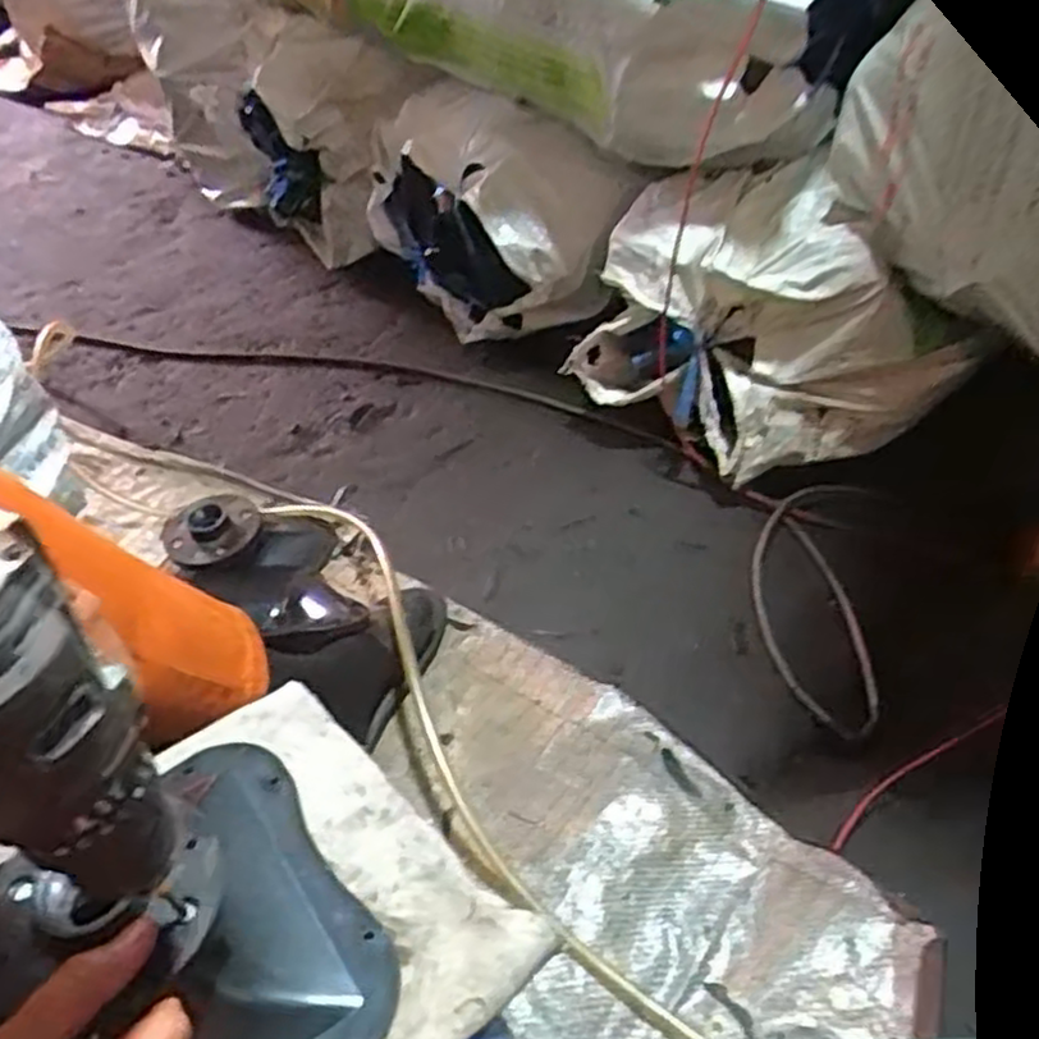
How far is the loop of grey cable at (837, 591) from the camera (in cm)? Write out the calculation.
Edges: (832, 485), (841, 740)
True size ≈ 24.3 cm
Size in pixels = √((841 - 832)² + (740 - 485)²) = 255 px
Focal length ≈ 900 px
Distance from the camera = focal length × true size / size in pixels = 900 × 24.3 / 255 = 85.8 cm
